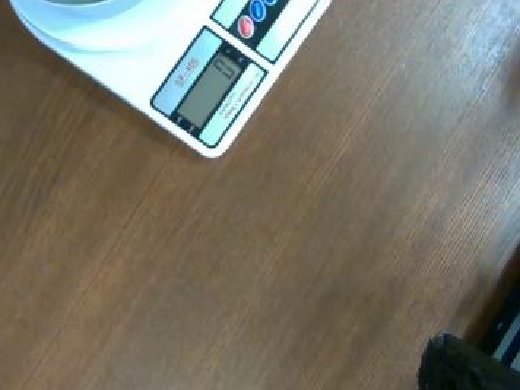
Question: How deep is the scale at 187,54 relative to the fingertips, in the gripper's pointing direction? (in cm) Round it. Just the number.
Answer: 27

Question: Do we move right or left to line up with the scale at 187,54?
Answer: left

